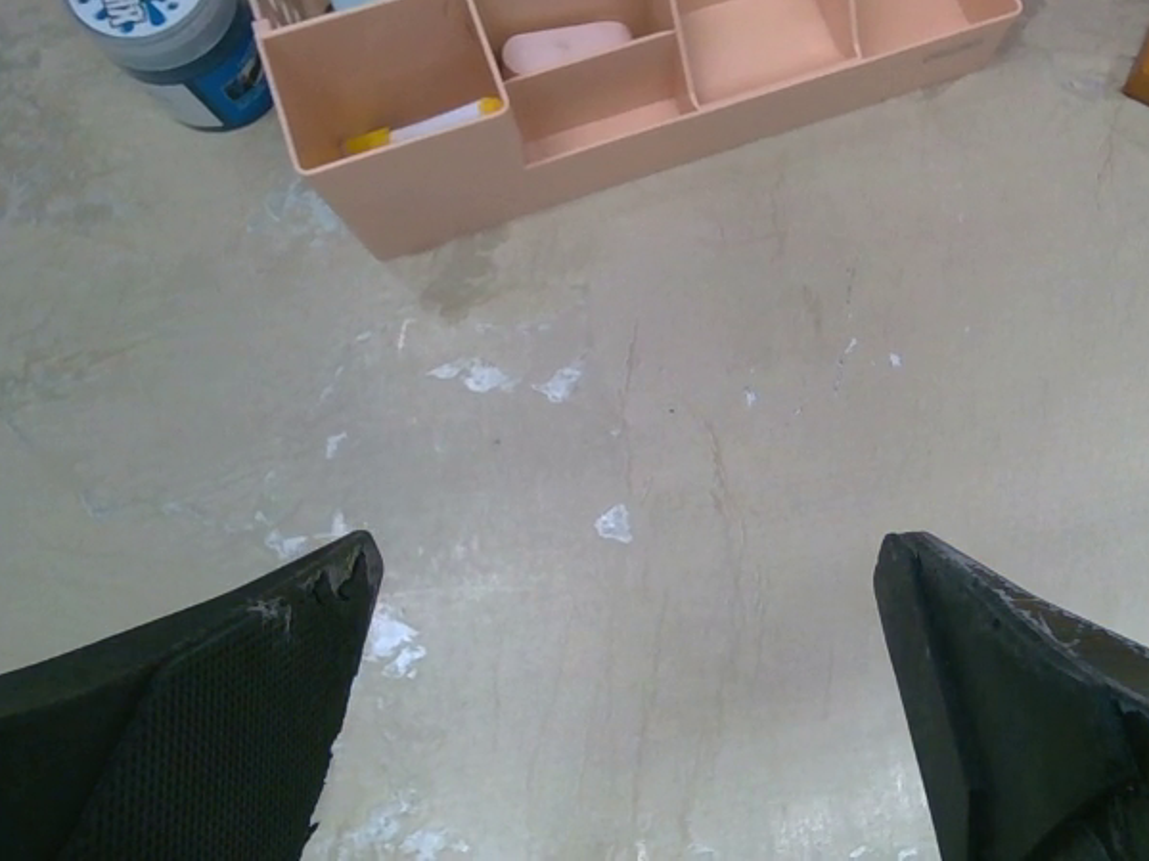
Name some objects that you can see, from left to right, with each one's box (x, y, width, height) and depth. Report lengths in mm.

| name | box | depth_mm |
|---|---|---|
| yellow and white pen | [343, 98, 161, 59] | 376 |
| pink eraser | [502, 21, 130, 54] | 361 |

